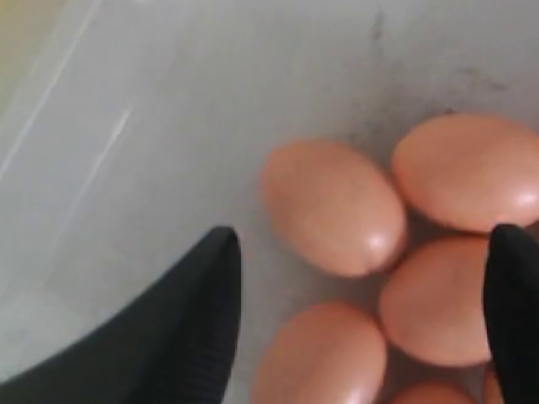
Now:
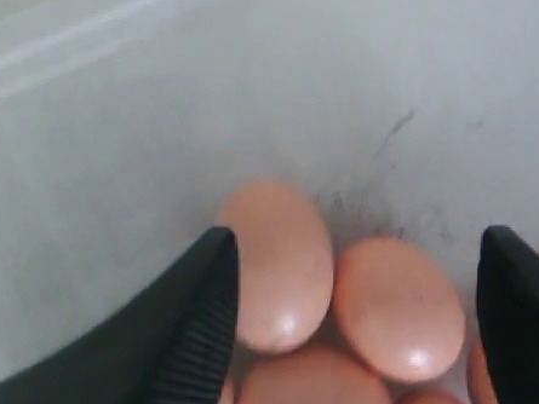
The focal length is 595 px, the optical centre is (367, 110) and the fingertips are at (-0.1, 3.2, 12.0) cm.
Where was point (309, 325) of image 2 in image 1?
[392, 235]
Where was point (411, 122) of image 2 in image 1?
[386, 21]
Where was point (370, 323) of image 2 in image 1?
[452, 203]
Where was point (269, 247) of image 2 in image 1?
[313, 196]
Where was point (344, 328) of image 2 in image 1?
[432, 218]
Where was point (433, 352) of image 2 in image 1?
[535, 192]
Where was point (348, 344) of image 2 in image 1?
[445, 227]
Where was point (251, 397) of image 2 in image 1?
[390, 312]
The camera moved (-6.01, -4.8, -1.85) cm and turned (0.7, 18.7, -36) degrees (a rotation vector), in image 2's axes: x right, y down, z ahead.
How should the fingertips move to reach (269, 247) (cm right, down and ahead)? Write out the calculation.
Same point in image 1: (313, 196)
Lens distortion: small
Corrected for the turn = (313, 196) rotated by (-0.7, -18.7, 36) degrees = (68, 95)
Shift in x = 68 - 269 = -201 px
Pixels from centre = 68 - 367 = -299 px
Depth = (focal length * move right - pixels from centre * move ahead) / shift = (595 * (-6.01) - (-299) * (-1.85)) / (-201) = (-3575.95 - 553.15) / (-201) = -4129.1 / (-201) = 20.5 cm
Right of the camera = (x - centre x) * depth / focal length = (269 - 367) * 20.5 / 595 = -3.4 cm
Down from the camera = (y - centre y) * depth / focal length = (247 - 110) * 20.5 / 595 = 4.7 cm
Offset = (right, down, depth) - fingertips = (-3.4, 4.7, 20.5) - (-0.1, 3.2, 12.0) = (-3.3, 1.5, 8.5) cm
Between the fingers? no
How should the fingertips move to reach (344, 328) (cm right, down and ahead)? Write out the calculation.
Same point in image 1: (432, 218)
Lens distortion: small
Corrected for the turn = (432, 218) rotated by (-0.7, -18.7, 36) degrees = (166, 186)
Shift in x = 166 - 344 = -178 px
Pixels from centre = 166 - 367 = -201 px
Depth = (focal length * move right - pixels from centre * move ahead) / shift = (595 * (-6.01) - (-201) * (-1.85)) / (-178) = (-3575.95 - 371.85) / (-178) = -3947.8 / (-178) = 22.2 cm
Right of the camera = (x - centre x) * depth / focal length = (344 - 367) * 22.2 / 595 = -0.9 cm
Down from the camera = (y - centre y) * depth / focal length = (328 - 110) * 22.2 / 595 = 8.1 cm
Offset = (right, down, depth) - fingertips = (-0.9, 8.1, 22.2) - (-0.1, 3.2, 12.0) = (-0.8, 4.9, 10.2) cm
Between the fingers? no
